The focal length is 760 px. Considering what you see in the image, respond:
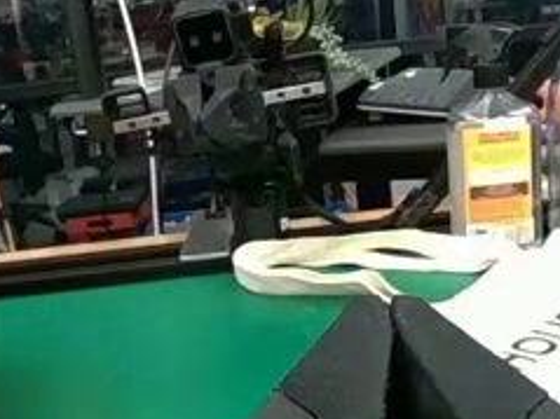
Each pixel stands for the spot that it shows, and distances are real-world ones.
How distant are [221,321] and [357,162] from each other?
47.8 centimetres

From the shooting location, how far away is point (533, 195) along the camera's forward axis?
0.73m

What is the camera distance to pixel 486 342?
530mm

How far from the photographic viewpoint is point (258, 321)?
65.0 centimetres

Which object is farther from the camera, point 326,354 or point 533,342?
point 533,342

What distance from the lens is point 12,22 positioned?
3522 millimetres

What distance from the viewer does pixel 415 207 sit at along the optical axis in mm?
814

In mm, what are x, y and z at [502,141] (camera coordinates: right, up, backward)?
(214, 65, -723)

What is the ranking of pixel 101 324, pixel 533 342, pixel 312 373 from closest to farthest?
pixel 312 373, pixel 533 342, pixel 101 324

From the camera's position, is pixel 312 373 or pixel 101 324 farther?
pixel 101 324

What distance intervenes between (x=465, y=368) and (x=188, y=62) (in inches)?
22.17

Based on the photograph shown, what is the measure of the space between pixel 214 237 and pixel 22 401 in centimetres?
33.6

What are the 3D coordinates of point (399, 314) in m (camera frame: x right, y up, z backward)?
(0.016, -0.014, -0.098)

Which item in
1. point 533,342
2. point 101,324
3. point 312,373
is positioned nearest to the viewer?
point 312,373

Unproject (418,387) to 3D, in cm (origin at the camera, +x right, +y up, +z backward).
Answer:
(1.5, -1.9, -8.2)

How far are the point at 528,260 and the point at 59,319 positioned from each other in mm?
426

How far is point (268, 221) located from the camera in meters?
0.80

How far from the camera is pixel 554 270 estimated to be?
64.2cm

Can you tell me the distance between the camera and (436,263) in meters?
0.71

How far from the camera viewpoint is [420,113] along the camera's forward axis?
1.08 m

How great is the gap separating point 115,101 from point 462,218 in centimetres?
35.4

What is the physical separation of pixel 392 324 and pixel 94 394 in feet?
1.63

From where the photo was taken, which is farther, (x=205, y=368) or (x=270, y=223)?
(x=270, y=223)
